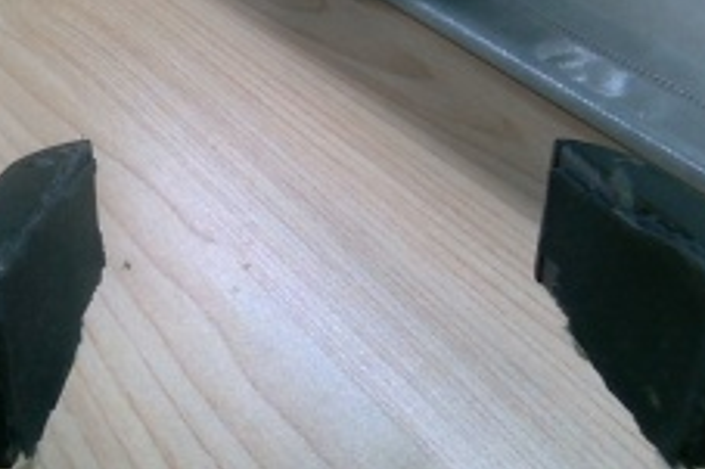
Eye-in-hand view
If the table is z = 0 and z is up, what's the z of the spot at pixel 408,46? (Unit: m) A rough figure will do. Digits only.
0.00
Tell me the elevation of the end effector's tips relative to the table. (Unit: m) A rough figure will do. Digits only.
0.08
